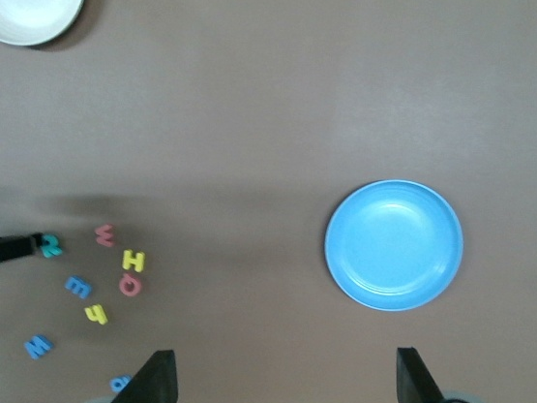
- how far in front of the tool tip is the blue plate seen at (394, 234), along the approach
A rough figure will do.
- Estimated 40 centimetres.
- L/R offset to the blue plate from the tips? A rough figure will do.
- About 14 centimetres right.
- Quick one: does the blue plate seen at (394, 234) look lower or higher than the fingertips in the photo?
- The blue plate seen at (394, 234) is higher in the photo.
